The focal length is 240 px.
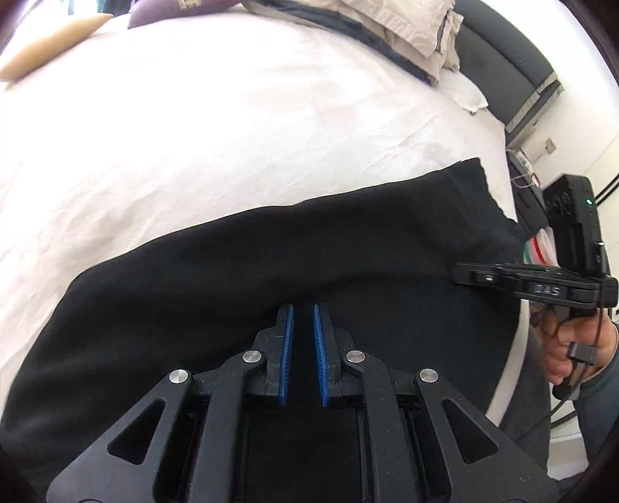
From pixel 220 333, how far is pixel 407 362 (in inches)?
4.68

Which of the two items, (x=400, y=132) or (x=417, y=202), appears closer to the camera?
(x=417, y=202)

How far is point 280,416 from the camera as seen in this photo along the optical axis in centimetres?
10.1

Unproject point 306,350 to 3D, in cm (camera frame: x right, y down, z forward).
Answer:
(0.3, 5.6, 12.2)

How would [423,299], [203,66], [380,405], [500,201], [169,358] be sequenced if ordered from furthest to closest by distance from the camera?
[500,201], [203,66], [423,299], [169,358], [380,405]

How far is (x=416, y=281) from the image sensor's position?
0.514 feet

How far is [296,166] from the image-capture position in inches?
7.80

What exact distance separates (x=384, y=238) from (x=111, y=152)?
23.8 cm

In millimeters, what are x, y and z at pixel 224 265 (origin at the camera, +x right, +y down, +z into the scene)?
(-43, 9, 127)

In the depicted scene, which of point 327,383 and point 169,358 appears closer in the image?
point 327,383

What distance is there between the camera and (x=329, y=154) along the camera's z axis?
0.722ft

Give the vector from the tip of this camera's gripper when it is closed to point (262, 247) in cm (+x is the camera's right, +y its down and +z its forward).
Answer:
(-2.3, -3.5, 0.5)

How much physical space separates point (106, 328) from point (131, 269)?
0.126 ft

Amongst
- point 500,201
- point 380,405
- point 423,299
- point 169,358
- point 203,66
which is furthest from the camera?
point 500,201

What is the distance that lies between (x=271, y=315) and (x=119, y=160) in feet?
0.574

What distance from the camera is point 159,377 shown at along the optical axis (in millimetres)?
92

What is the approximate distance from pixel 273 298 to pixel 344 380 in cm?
6.9

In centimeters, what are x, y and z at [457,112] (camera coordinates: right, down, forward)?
(51.8, -45.1, 56.9)

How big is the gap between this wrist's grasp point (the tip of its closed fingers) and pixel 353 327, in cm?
3.5

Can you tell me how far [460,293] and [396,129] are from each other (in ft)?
0.841

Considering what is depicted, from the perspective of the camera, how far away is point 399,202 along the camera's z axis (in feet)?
0.534

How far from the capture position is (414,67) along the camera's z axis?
0.566m

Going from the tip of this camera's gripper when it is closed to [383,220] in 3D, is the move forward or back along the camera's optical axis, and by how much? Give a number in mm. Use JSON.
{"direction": "forward", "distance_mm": 32}

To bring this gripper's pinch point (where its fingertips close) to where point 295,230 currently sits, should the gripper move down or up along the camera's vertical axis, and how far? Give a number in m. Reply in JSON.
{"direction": "up", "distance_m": 0.045}

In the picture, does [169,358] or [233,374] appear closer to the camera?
[233,374]

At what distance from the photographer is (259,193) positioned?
173 millimetres

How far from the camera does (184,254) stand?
4.80 inches
